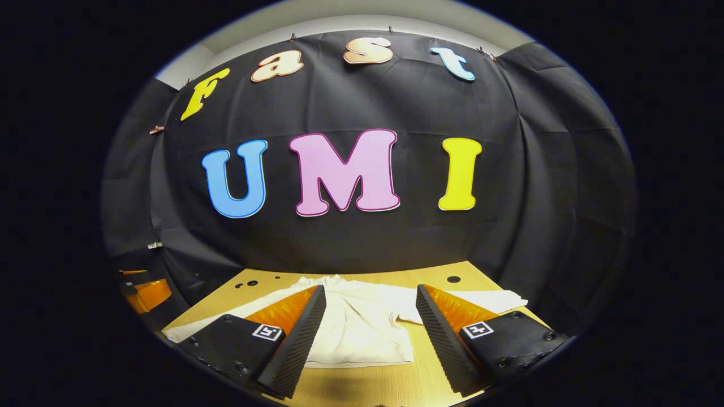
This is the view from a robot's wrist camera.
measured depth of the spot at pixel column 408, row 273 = 28 inches.
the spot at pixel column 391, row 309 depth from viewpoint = 19 inches.
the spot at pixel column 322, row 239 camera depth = 26 inches.
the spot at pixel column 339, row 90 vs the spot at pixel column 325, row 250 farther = The spot at pixel column 325, row 250.
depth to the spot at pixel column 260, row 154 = 22 inches.
